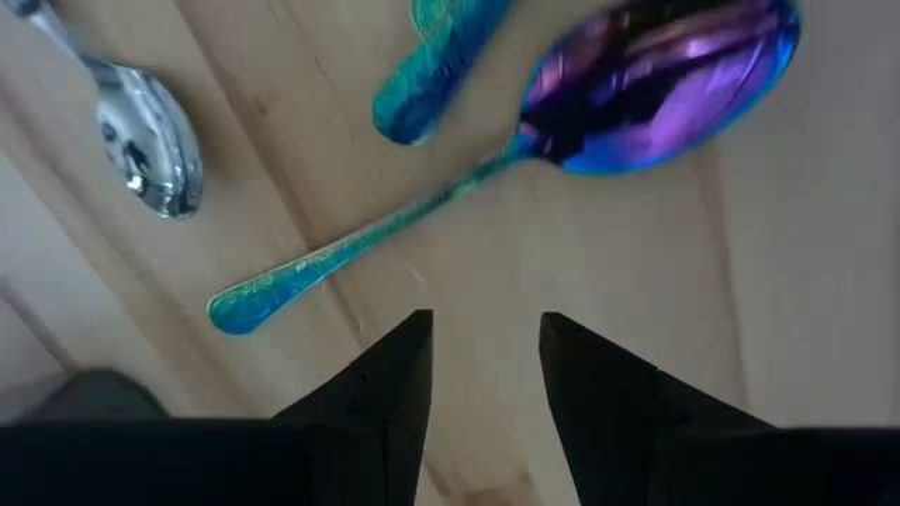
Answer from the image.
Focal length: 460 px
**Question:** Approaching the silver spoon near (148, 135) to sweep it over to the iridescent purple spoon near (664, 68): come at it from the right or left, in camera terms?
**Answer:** Left.

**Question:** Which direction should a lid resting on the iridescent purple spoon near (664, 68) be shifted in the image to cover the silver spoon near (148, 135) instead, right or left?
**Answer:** Left.

